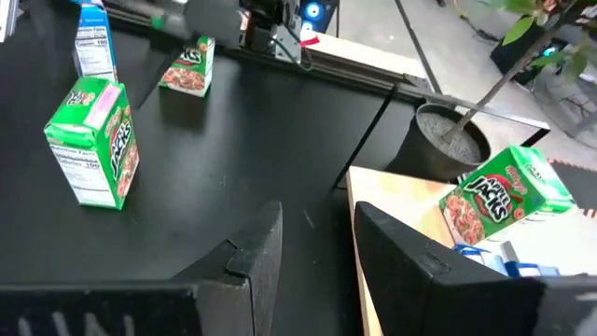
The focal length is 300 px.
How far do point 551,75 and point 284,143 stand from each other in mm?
4111

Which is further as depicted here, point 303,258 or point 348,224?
point 348,224

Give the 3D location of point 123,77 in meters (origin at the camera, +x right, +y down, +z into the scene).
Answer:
(-0.268, -0.138, 0.463)

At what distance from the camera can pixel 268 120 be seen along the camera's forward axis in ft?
1.617

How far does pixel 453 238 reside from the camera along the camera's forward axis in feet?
1.266

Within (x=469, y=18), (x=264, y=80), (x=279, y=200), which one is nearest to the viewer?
(x=279, y=200)

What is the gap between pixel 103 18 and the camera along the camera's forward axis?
368 millimetres

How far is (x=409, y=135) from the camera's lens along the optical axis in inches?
17.69

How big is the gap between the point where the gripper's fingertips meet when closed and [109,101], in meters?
0.253

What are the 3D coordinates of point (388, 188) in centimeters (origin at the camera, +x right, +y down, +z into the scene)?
(12.3, 2.8, 40.9)

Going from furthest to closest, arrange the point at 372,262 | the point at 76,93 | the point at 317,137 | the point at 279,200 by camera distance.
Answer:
1. the point at 317,137
2. the point at 279,200
3. the point at 76,93
4. the point at 372,262

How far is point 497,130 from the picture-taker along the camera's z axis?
2337mm

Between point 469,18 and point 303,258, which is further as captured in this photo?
point 469,18

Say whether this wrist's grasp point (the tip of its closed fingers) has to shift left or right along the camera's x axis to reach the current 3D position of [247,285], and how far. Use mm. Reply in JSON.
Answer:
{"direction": "left", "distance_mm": 20}

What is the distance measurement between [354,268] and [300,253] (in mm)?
71

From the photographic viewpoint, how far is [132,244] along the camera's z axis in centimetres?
32.0

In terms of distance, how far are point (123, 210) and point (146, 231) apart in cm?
3.8

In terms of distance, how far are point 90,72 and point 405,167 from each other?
1.539 feet

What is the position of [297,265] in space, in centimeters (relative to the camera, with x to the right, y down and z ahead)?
(-0.1, 11.5, 35.6)

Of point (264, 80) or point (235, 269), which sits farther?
point (264, 80)

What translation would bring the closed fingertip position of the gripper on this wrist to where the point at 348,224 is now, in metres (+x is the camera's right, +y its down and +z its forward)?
(0.058, 0.059, 0.303)

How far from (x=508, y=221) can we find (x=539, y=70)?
363.9cm

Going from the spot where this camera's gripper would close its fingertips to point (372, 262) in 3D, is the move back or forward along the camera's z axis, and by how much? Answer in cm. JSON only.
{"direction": "back", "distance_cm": 2.2}

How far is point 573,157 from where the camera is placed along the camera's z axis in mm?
2355

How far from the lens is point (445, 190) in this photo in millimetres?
434

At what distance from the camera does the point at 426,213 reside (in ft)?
1.310

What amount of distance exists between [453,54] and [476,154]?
9.999 ft
